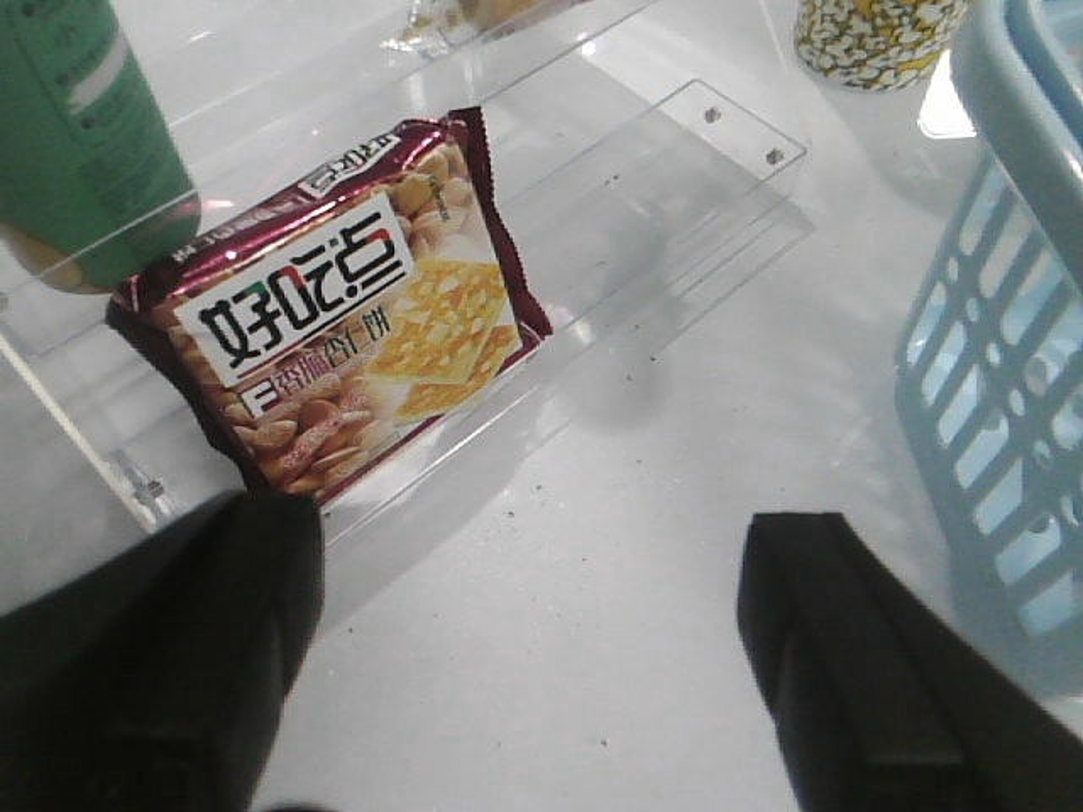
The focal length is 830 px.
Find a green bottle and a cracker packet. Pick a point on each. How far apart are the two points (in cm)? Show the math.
Green bottle: pixel (92, 164), depth ~ 25.4 cm
Cracker packet: pixel (322, 325), depth ~ 29.5 cm
Gap in the image plane ~ 7.5 cm
Depth gap = 29.5 - 25.4 = 4.1 cm
Total distance = sqrt(gap in the image plane**2 + depth gap**2) = sqrt(7.5**2 + 4.1**2) = 8.5 cm
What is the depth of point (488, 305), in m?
0.345
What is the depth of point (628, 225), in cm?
44.3
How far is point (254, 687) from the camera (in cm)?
8.4
